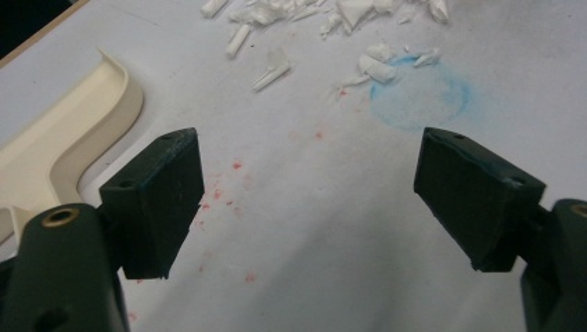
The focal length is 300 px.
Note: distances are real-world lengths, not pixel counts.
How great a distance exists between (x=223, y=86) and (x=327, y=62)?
2.68 inches

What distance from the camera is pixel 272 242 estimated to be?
0.430 ft

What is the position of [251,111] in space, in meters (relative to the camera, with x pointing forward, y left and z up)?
(0.176, 0.025, 0.032)

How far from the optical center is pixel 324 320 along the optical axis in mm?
110

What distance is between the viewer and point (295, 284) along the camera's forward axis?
0.391ft

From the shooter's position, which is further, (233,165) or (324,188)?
(233,165)

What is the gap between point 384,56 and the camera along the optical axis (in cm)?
16.4

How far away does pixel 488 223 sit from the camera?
7.6cm

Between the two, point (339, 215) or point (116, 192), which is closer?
point (116, 192)

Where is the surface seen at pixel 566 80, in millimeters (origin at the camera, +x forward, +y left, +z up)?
(130, -119, 37)

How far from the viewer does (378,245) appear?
4.64 inches

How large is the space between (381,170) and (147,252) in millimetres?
97

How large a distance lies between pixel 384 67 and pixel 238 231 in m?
0.11

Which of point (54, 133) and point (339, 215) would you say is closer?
point (339, 215)

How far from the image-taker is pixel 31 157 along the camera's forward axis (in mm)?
216

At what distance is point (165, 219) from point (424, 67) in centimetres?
14.3

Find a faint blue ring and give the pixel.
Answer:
[420, 94]

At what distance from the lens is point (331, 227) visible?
0.13 metres
